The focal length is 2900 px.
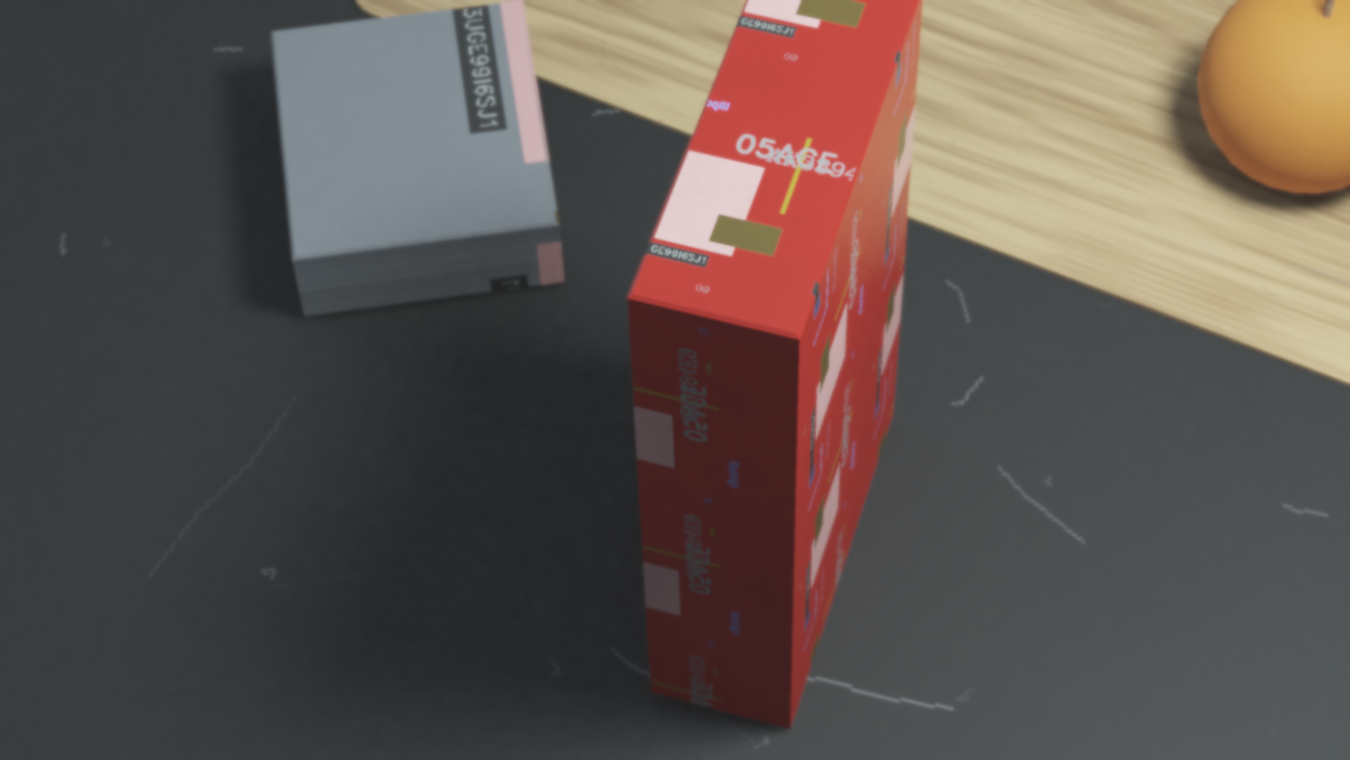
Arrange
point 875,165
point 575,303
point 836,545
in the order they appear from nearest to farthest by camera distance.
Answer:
1. point 875,165
2. point 836,545
3. point 575,303

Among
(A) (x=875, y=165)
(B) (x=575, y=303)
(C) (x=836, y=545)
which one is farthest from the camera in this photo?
(B) (x=575, y=303)

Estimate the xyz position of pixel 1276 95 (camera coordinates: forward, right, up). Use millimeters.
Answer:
(768, 159, 75)

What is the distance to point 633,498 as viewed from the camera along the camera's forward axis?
75.6 centimetres

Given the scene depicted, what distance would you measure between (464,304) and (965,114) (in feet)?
0.506

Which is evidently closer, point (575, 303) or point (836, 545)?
point (836, 545)

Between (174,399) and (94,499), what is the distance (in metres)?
0.036

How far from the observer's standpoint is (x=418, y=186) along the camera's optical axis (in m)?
0.780

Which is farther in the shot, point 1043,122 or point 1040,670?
point 1043,122

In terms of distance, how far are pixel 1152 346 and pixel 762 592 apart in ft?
0.551

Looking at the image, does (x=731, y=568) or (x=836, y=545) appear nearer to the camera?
(x=731, y=568)

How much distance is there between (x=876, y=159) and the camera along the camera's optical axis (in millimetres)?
624

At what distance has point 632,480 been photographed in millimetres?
759

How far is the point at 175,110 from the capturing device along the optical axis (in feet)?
2.738

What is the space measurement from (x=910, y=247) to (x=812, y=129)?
19.6 centimetres

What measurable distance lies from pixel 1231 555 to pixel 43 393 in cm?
31.7

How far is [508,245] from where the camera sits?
0.777m

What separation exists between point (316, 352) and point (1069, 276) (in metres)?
0.206

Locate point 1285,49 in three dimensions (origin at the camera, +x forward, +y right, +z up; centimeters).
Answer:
(76.8, 16.2, 8.7)

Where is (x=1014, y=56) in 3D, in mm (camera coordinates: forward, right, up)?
(837, 98, 93)

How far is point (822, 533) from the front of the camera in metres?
0.685

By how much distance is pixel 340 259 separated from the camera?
2.530 ft

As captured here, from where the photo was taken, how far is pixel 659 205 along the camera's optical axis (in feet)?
2.661
